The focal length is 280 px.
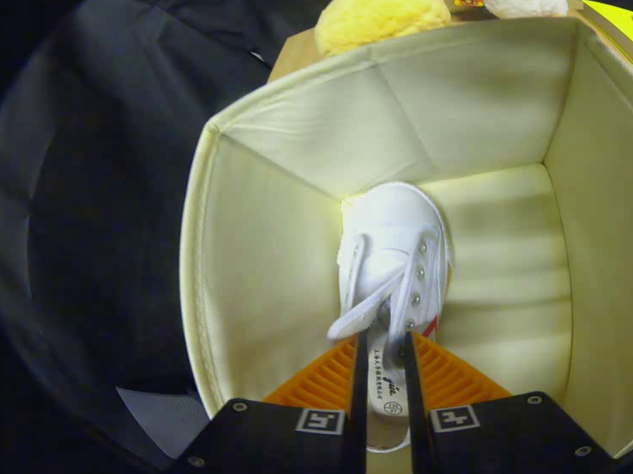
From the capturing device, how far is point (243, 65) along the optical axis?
647 mm

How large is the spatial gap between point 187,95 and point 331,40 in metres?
0.569

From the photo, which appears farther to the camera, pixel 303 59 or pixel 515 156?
pixel 303 59

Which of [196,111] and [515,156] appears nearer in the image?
[515,156]

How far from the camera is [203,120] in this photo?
0.677 meters

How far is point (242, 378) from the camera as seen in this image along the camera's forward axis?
5.15 inches

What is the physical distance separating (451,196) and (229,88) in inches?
29.26

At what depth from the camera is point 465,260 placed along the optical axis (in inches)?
7.69

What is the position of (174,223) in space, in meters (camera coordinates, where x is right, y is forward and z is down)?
(-0.405, 0.717, -0.038)

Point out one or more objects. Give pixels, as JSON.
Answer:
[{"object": "yellow fluffy sponge", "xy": [380, 14]}, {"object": "cream fabric storage box", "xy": [618, 188]}, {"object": "white canvas shoe", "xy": [393, 256]}]

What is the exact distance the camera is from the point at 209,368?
122 millimetres

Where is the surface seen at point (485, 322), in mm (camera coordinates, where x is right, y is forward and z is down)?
(129, 183, 81)

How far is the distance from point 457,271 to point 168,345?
0.781 m

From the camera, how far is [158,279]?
67.7cm

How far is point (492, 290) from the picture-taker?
7.16 inches

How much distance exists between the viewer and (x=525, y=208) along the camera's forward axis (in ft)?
0.553

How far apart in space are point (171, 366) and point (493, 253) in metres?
0.818

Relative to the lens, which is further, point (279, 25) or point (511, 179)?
point (279, 25)
